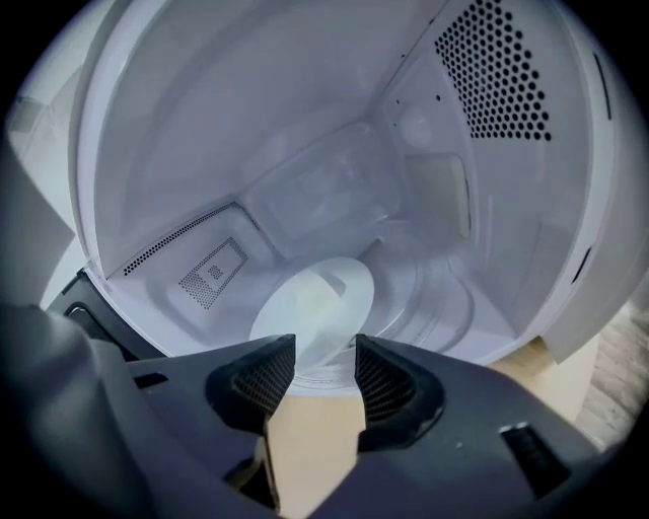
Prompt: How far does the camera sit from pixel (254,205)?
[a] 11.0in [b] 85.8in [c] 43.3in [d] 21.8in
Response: [a]

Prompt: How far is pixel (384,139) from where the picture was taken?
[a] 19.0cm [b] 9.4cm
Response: [a]

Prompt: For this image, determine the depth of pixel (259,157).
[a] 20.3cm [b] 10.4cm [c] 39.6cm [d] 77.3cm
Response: [a]

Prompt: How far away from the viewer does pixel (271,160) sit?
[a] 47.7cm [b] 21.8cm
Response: [b]

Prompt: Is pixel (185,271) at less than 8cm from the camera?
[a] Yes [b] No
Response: [b]

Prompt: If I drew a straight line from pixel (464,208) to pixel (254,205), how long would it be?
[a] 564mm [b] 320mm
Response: [b]

